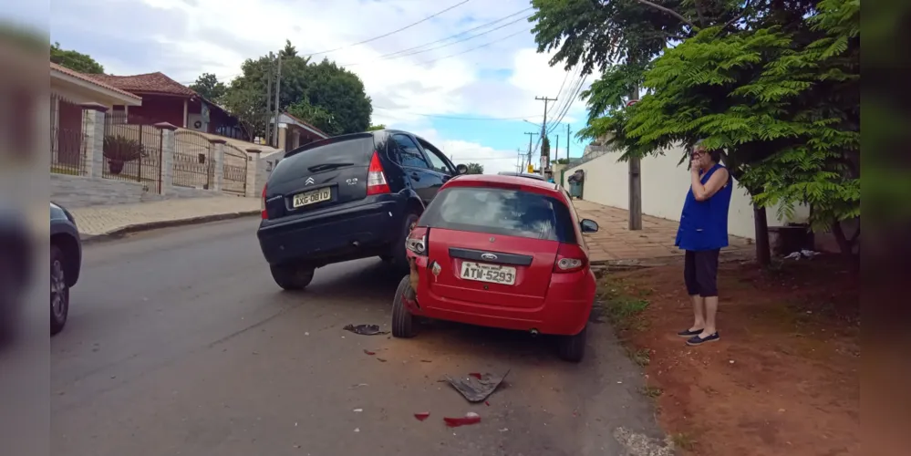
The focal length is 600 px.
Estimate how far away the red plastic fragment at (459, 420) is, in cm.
365.0
